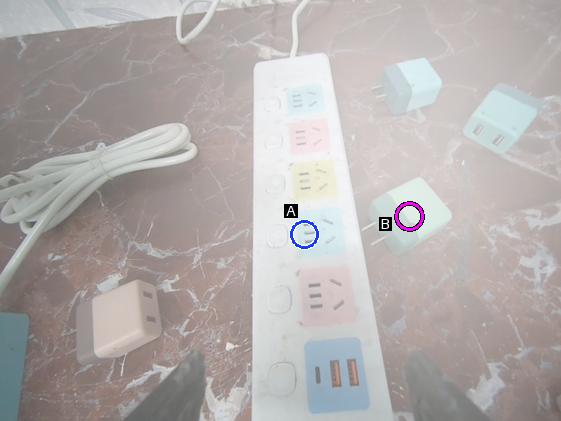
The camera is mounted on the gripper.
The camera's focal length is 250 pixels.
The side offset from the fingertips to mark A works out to 0.4 cm to the right.
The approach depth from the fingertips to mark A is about 9.5 cm.
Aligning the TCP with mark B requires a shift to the right.
